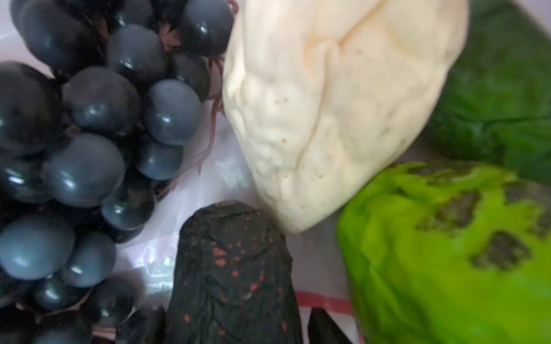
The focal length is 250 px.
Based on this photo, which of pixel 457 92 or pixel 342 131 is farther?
pixel 457 92

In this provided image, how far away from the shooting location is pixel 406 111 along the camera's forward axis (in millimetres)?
69

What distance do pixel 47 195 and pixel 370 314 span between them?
0.095 m

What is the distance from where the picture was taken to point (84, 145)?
5.5cm

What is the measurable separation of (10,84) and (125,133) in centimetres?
2.5

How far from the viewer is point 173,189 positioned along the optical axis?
4.19 inches

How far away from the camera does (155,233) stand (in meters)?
0.105

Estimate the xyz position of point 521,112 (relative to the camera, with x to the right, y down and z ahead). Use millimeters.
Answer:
(66, -15, 80)

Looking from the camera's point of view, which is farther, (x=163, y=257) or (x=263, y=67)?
(x=163, y=257)

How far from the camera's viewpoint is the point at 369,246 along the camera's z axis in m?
0.070

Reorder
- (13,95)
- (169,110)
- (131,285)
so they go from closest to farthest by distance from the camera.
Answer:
(13,95) < (169,110) < (131,285)

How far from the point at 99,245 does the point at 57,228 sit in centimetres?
1.5

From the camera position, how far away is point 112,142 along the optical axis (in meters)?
0.062

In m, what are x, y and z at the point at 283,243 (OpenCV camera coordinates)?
(0.002, 0.023, 0.084)

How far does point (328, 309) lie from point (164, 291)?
0.245ft

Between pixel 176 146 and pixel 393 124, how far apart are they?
0.213ft

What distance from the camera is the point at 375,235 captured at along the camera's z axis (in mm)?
69

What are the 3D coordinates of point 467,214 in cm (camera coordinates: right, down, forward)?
(4.2, 0.9, 6.2)

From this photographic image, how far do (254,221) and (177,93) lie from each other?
4.6 centimetres

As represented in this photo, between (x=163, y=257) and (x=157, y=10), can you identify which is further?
(x=163, y=257)

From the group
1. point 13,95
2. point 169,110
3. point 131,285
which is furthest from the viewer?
point 131,285

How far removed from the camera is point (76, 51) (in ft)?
0.212

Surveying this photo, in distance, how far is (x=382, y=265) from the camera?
6.7cm
